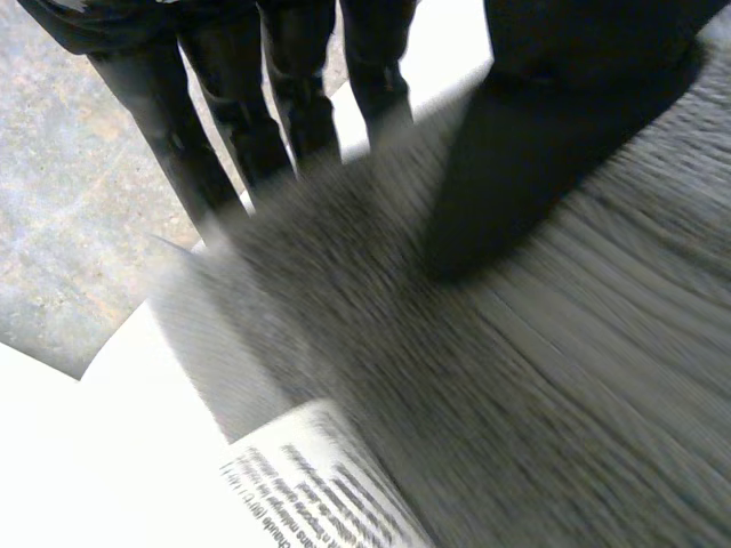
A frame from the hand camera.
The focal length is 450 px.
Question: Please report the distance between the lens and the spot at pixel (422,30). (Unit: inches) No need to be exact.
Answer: 19

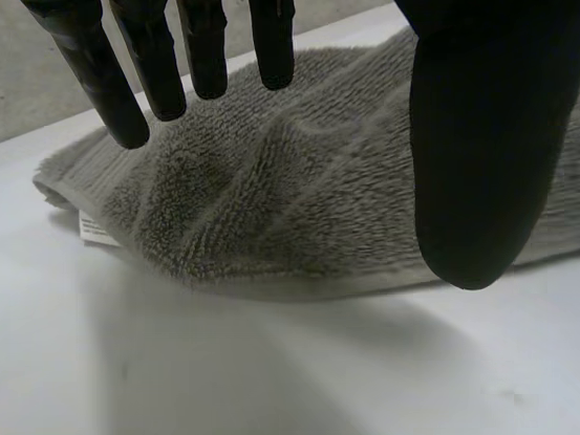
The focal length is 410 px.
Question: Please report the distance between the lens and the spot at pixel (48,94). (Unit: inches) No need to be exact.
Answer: 21

